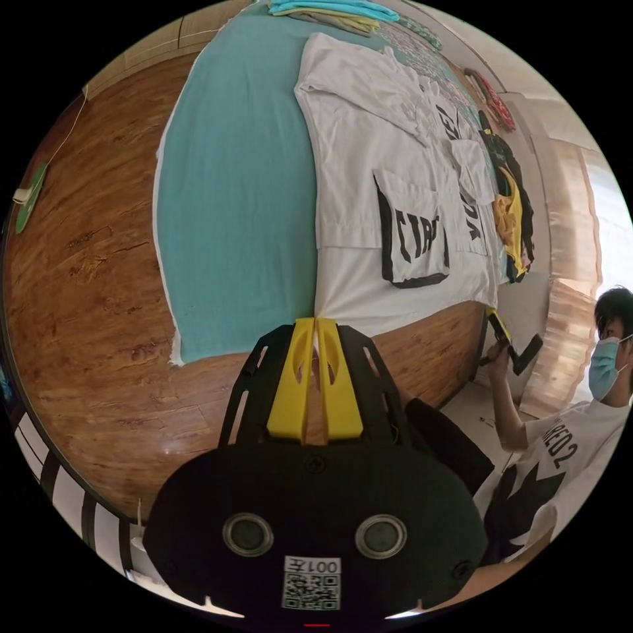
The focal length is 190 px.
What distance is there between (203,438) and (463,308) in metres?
2.446

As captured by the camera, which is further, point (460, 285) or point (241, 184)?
point (460, 285)

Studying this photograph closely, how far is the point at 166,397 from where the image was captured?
0.655m

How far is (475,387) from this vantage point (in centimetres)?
204.4

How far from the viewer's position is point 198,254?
0.147 m

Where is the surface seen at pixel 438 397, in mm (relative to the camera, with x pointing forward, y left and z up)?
(1858, -1444, -901)

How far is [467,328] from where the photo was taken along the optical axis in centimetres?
176.3

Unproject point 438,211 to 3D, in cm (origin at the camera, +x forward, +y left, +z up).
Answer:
(25.6, -21.4, 19.7)

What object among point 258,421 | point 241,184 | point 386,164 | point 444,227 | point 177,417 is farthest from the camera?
point 177,417

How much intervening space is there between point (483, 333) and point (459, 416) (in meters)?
1.186

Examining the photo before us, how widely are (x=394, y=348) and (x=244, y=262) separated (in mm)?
1251

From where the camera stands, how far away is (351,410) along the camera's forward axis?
6.8 centimetres

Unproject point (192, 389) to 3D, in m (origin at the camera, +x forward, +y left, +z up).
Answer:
(0.701, 0.581, -0.306)

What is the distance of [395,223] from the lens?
216 mm

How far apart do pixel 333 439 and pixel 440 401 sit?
259.5cm

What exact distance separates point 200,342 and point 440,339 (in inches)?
72.38

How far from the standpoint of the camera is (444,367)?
1702mm

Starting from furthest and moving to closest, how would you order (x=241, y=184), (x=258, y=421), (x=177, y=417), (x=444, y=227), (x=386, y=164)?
(x=177, y=417), (x=444, y=227), (x=386, y=164), (x=241, y=184), (x=258, y=421)

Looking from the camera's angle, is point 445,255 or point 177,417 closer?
point 445,255

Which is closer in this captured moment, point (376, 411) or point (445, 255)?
point (376, 411)

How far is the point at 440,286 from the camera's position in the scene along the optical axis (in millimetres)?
290

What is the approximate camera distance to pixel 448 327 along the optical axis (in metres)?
1.521

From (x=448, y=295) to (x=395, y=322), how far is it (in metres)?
0.152
